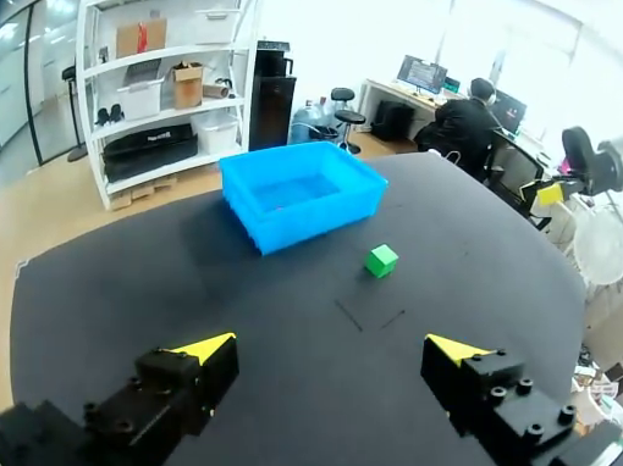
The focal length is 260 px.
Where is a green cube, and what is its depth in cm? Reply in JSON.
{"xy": [381, 260], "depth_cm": 33.3}
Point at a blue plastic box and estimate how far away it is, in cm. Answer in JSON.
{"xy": [291, 193], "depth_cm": 44.8}
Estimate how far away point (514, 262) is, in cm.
44.4
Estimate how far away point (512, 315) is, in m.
0.337
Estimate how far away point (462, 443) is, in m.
0.190
